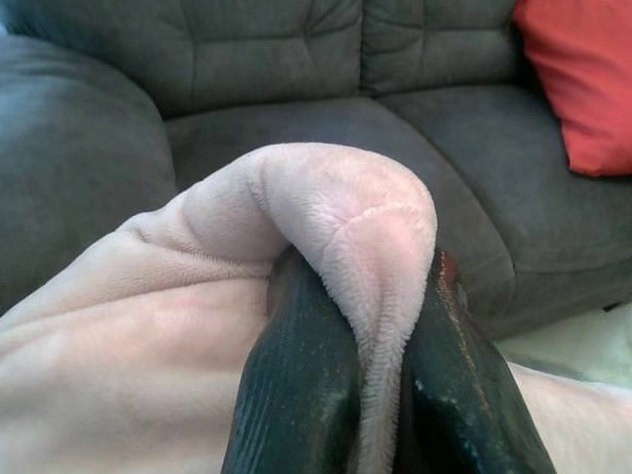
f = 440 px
Prompt: Tell me the distance from the viewpoint to the pink fabric @ [356, 222]. (Unit: centimeters) Answer in JSON.
Response: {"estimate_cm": 6.5}

Prompt: Tell me the distance from the viewpoint to the spot at pixel [40, 129]. (Unit: centimeters) Answer in JSON.
Response: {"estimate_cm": 50.1}

Prompt: Tell me the distance from the viewpoint to the spot at pixel [89, 308]. (Unit: centimeters) Answer in JSON.
Response: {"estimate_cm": 10.9}

Prompt: Tell me the distance from the viewpoint to the spot at pixel [562, 200]. (Unit: centimeters) Answer in JSON.
Response: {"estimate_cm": 76.2}

Prompt: Tell me the distance from the viewpoint to the spot at pixel [150, 391]. (Unit: centimeters) Answer in JSON.
Response: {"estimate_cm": 9.3}

Prompt: Tell me the distance from the viewpoint to the spot at pixel [215, 252]. (Unit: centimeters) Answer in JSON.
Response: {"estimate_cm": 10.9}

Prompt: Looking at this photo, what's the depth of the spot at pixel [222, 62]? (Unit: centimeters) Answer in JSON.
Response: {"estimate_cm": 82.5}

